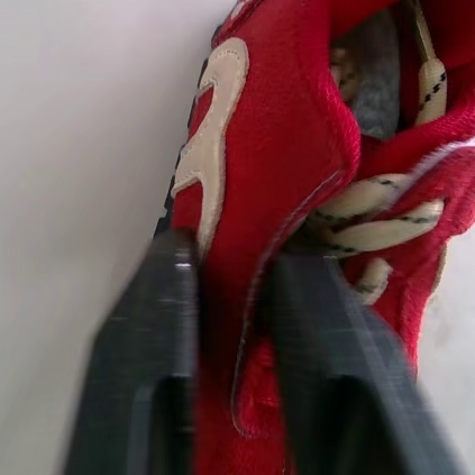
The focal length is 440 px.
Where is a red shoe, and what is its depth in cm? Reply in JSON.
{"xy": [274, 154], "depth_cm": 7.6}
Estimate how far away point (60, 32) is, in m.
0.101
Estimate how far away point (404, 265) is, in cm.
8.8
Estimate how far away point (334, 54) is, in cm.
9.2
